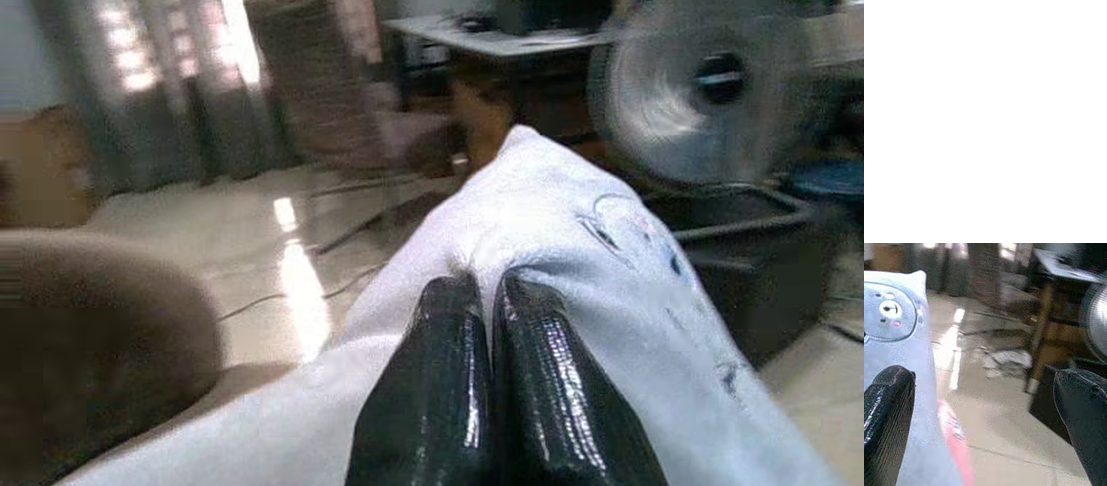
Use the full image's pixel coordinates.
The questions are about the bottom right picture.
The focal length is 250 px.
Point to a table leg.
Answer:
[1038,341]

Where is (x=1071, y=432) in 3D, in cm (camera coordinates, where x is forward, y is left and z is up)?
(9.3, -3.1, -2.4)

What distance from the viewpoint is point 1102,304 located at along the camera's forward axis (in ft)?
3.27

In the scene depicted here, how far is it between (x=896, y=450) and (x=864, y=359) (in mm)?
166

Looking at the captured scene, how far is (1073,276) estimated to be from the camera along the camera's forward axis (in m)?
1.11

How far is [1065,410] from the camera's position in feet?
0.32

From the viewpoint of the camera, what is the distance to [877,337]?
0.23 metres

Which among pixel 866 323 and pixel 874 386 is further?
pixel 866 323

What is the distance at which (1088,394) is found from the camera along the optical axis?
0.267 feet

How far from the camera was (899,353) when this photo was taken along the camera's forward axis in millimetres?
241

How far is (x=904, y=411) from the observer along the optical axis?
8.0 cm

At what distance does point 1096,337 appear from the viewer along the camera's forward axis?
1023 millimetres

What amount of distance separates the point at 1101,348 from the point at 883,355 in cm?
97.2

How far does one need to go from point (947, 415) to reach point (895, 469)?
2.262ft

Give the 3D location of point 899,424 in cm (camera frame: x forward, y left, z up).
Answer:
(7.5, 2.7, -1.9)

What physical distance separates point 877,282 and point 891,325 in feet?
0.15

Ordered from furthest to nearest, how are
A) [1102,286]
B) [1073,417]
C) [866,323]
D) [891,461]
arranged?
[1102,286] → [866,323] → [1073,417] → [891,461]

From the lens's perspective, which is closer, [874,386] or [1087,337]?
[874,386]
